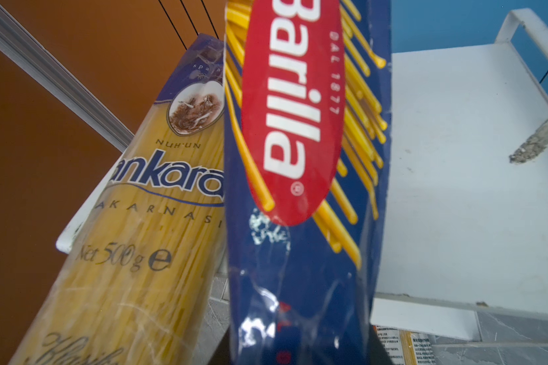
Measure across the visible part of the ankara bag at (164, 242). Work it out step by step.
Actual size ≈ 7.5 cm
Edges: (93, 204), (216, 270)
Apparent size = √((216 − 93)² + (270 − 204)²) = 140 px
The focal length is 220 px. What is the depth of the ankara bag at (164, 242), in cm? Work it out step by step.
Distance from the camera = focal length × actual size / apparent size = 220 × 7.5 / 140 = 11.8 cm
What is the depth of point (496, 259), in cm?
10.7
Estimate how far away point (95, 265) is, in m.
0.102
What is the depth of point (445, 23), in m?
0.315
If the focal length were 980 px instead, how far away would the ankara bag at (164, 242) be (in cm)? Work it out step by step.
Distance from the camera = focal length × actual size / apparent size = 980 × 7.5 / 140 = 52.5 cm
